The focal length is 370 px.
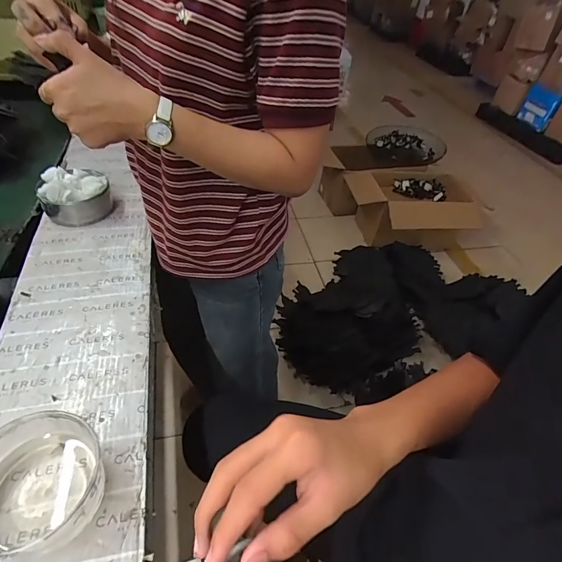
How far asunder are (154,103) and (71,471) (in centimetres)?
39.9

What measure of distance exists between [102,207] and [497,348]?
56.74 inches

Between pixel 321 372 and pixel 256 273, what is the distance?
0.829 meters

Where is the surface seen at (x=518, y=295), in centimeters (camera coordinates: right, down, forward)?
(103.7, 6.5, 159.8)

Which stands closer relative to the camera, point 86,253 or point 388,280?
point 86,253

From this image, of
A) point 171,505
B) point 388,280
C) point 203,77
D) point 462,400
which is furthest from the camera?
point 388,280

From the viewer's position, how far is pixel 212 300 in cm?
70.0

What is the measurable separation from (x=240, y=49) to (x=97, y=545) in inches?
21.11

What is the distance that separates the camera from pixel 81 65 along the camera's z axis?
0.378m

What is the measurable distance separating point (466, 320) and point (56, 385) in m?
1.530

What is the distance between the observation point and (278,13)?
0.395 metres

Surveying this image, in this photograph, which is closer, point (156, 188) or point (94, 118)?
point (94, 118)

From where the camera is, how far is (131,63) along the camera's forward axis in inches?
19.77

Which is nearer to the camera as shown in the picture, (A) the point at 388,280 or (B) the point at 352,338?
(B) the point at 352,338

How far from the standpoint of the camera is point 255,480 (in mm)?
228

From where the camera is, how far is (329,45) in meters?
0.419

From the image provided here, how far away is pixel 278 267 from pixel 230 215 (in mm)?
190

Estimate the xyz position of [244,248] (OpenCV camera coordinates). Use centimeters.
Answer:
(-6.1, -5.5, 61.1)

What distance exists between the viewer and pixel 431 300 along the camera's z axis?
5.449ft

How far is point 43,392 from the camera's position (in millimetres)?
453

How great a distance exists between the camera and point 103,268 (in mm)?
611

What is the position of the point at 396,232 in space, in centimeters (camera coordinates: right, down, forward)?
(60.9, -25.6, 193.2)

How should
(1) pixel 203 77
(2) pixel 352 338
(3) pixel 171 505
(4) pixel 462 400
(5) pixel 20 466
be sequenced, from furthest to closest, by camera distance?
(2) pixel 352 338 > (3) pixel 171 505 > (1) pixel 203 77 > (5) pixel 20 466 > (4) pixel 462 400
